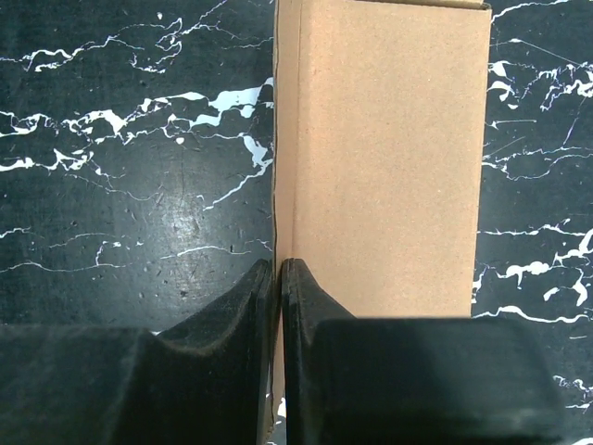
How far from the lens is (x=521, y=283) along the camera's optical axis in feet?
0.764

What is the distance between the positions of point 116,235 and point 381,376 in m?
0.220

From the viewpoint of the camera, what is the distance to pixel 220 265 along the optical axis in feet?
0.729

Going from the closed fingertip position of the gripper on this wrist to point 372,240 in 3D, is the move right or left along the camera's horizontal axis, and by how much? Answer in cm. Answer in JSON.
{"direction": "right", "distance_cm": 4.3}

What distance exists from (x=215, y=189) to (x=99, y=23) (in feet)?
0.379

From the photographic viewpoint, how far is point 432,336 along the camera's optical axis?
3.4cm

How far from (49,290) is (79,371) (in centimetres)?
23.0

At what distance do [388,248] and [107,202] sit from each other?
164mm

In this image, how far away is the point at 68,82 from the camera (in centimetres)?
20.9

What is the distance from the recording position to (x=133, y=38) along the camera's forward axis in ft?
0.687

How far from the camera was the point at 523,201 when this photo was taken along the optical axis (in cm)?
22.9

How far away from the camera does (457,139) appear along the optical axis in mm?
170

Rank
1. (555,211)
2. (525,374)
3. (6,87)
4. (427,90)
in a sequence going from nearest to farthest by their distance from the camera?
1. (525,374)
2. (427,90)
3. (6,87)
4. (555,211)

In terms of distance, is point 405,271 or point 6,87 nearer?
point 405,271

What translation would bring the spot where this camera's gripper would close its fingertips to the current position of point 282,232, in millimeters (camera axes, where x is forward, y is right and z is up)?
(19, 1, 14)

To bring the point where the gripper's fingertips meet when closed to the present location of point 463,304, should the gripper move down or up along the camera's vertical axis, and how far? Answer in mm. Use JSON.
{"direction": "down", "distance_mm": 23}

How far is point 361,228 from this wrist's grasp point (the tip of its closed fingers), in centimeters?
4.7

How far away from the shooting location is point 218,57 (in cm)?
21.2

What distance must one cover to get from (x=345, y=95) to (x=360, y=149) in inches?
0.99

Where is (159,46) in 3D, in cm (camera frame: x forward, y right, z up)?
(21.0, -8.0, 10.4)

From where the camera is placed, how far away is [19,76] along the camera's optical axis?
0.682ft

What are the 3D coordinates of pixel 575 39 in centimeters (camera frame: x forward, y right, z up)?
(22.2, 17.2, 11.5)

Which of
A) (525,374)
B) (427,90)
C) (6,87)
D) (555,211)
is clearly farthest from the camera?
(555,211)

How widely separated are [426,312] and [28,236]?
230 mm

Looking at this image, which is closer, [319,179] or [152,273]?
[319,179]

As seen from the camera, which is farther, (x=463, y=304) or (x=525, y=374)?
(x=463, y=304)

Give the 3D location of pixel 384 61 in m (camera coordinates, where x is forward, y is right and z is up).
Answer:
(0.163, 0.040, 0.074)
